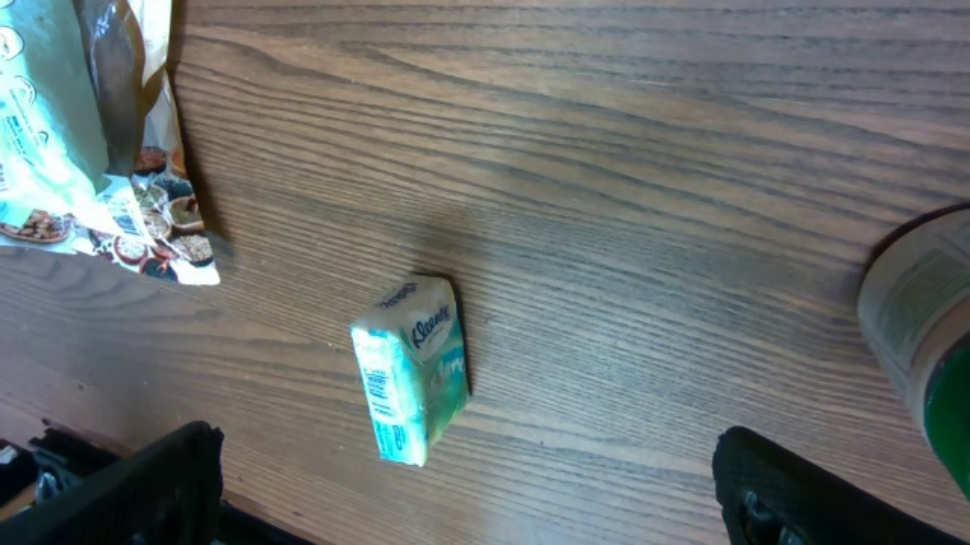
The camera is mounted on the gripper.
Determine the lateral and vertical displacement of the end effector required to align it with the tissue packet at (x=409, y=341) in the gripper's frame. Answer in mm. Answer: left: 29 mm, down: 39 mm
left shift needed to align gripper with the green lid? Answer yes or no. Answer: no
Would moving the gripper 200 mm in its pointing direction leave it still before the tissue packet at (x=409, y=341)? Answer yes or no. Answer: no
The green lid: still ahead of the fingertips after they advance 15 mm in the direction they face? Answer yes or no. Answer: yes
